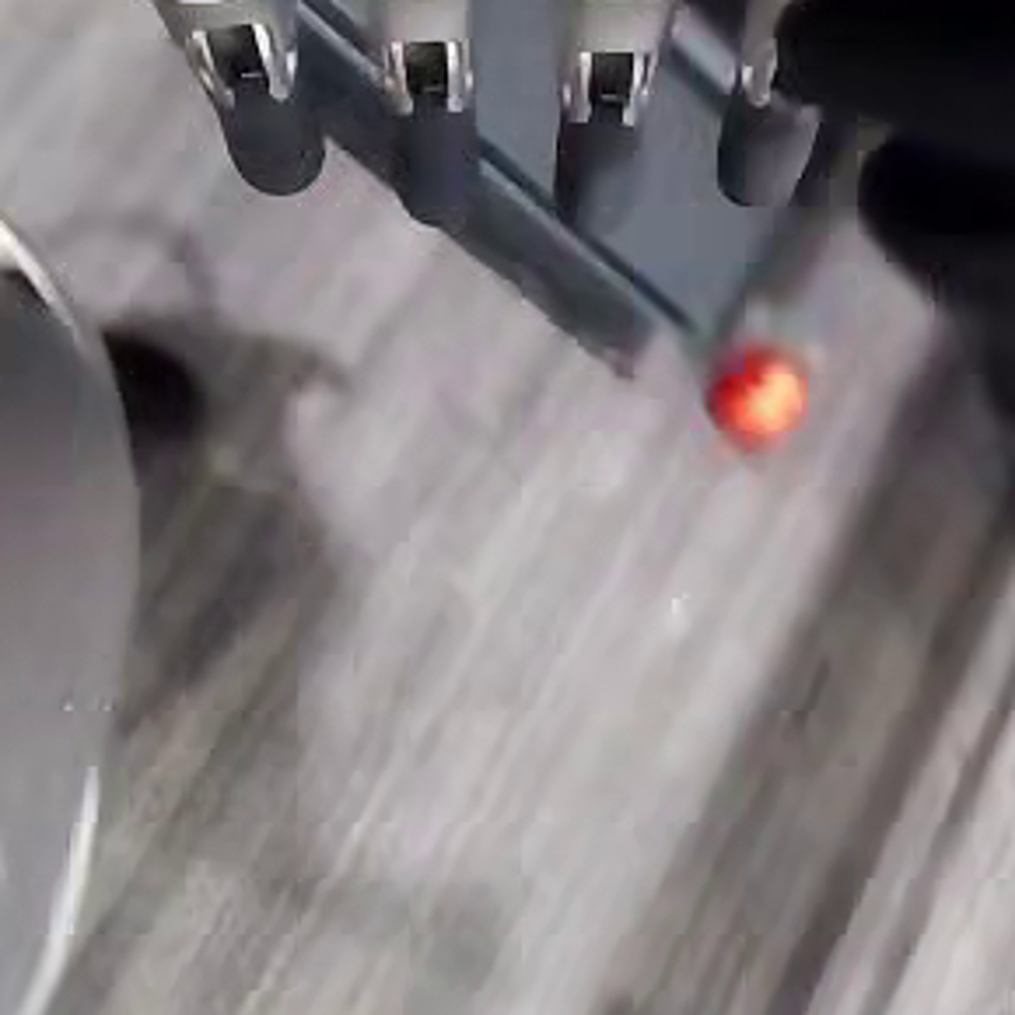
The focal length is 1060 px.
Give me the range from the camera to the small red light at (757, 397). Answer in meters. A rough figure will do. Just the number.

0.73

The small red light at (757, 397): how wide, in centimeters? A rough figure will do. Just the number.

7

